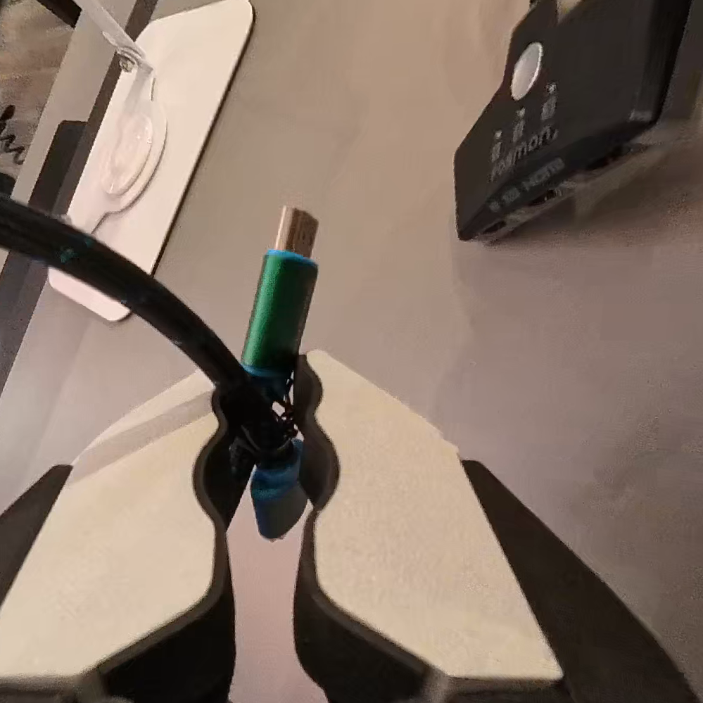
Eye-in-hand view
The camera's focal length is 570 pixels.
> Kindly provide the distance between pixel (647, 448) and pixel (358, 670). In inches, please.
5.5
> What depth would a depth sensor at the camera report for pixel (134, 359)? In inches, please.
13.8
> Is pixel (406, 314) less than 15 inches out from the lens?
Yep
